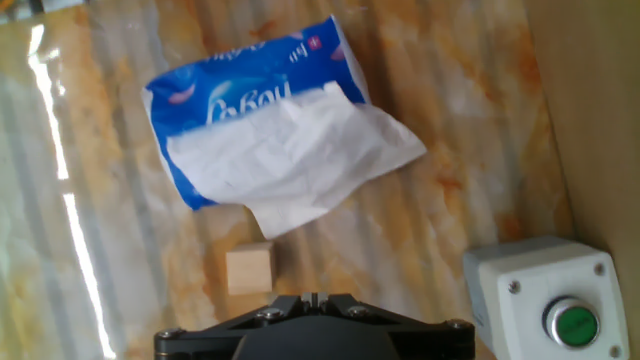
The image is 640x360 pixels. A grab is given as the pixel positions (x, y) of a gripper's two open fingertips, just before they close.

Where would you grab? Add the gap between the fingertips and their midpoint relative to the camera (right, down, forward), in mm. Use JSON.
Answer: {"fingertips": [[219, 266], [290, 262]], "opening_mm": 53, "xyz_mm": [-51, 66, 336]}

